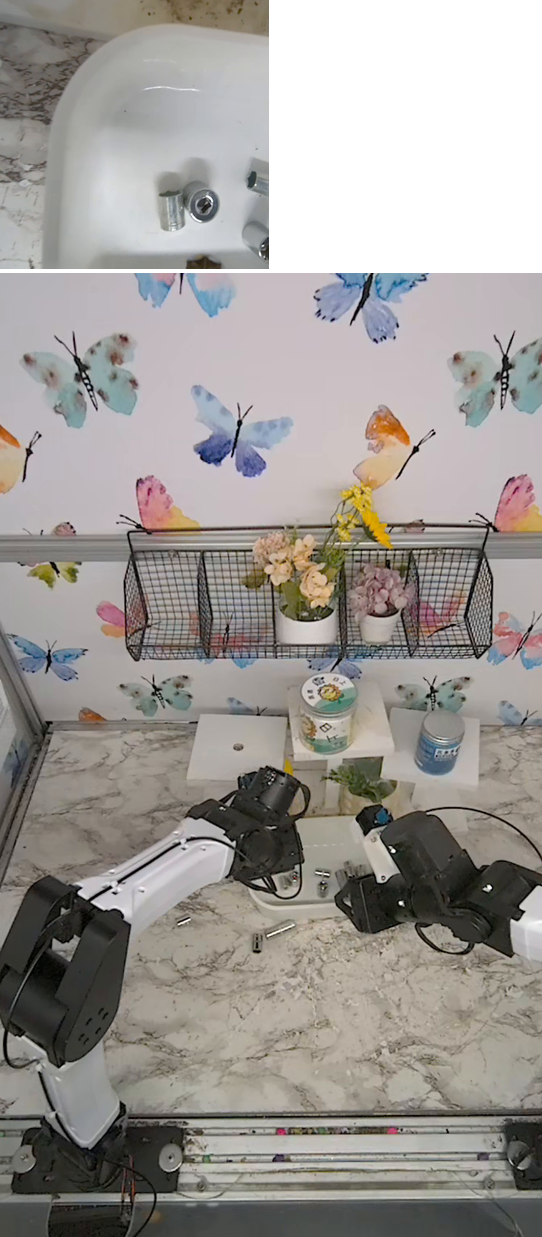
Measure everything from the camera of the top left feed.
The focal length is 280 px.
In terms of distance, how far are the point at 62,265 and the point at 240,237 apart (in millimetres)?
122

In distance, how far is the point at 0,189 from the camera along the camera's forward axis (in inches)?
7.07

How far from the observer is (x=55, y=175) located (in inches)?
4.52

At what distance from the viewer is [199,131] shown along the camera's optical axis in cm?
18.1

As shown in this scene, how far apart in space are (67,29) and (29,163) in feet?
0.242

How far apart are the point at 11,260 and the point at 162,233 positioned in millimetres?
85

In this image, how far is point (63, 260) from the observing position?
0.121 metres

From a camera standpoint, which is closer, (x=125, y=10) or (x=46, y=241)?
(x=46, y=241)

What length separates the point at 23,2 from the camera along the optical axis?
0.159 meters

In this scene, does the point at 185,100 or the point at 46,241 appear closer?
the point at 46,241

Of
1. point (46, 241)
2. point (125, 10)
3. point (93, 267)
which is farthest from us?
point (93, 267)

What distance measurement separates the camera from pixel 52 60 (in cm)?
17.7

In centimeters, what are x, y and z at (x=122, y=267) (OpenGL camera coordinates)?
(-0.5, -7.7, -18.4)

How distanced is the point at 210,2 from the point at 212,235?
0.140 meters

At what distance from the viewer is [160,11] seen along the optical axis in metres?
0.163

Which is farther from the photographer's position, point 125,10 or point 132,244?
point 132,244

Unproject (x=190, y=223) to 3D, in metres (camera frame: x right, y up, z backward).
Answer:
(0.038, -0.055, -0.185)

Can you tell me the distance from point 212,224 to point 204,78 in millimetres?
91

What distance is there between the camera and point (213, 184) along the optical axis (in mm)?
184

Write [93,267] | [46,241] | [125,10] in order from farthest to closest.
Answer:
[93,267] → [125,10] → [46,241]

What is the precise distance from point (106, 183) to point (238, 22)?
12.3 cm

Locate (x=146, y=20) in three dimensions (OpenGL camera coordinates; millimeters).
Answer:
(8, 61, -163)

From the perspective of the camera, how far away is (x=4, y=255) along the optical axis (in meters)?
0.182
